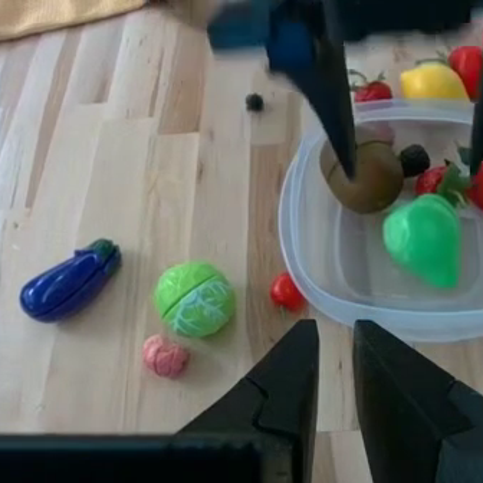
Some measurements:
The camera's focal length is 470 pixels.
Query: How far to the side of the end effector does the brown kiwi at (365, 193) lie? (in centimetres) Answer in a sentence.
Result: Taken left-right from the claw, the brown kiwi at (365, 193) is located 3.4 centimetres to the right.
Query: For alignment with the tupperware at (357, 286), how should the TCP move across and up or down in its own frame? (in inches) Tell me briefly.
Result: Move 1.1 inches to the right and 2.8 inches down.
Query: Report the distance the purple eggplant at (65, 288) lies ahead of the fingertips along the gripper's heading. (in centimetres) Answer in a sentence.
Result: The forward distance from the fingertips along the gripper's pointing direction to the purple eggplant at (65, 288) is 19.2 centimetres.
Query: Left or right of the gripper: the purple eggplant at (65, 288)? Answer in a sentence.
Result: Measured against the claw, the purple eggplant at (65, 288) lies left.
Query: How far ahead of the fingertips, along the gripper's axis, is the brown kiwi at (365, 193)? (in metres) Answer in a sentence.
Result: Projected onto the approach axis, the distance from the fingertips to the brown kiwi at (365, 193) comes to 0.227 metres.
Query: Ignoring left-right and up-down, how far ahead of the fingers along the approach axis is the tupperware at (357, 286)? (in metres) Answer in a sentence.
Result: Measured along the approach axis, the fingertips are short of the tupperware at (357, 286) by 0.201 metres.
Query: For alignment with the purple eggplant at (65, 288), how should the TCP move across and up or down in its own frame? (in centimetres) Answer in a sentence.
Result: The gripper should go 17.1 centimetres to the left and 6.8 centimetres down.
